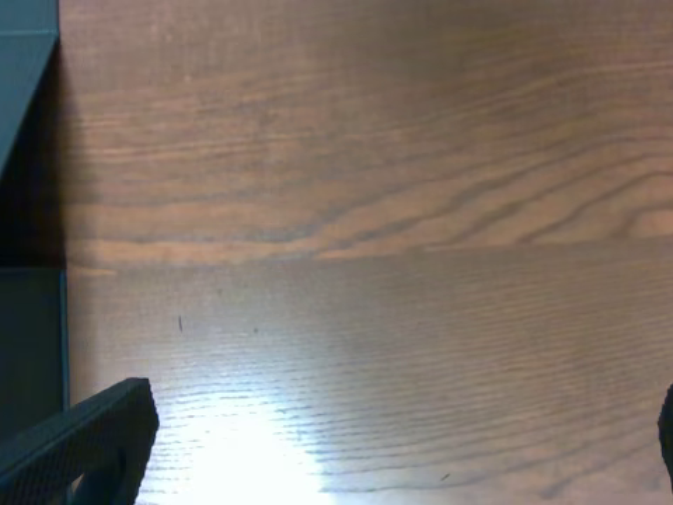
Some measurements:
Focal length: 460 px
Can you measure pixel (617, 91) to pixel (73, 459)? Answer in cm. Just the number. 36.5
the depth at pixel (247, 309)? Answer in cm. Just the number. 32.3
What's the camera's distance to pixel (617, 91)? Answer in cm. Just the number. 30.6
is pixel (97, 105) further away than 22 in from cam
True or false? false
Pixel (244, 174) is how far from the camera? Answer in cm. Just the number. 32.4
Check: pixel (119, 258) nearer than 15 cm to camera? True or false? false
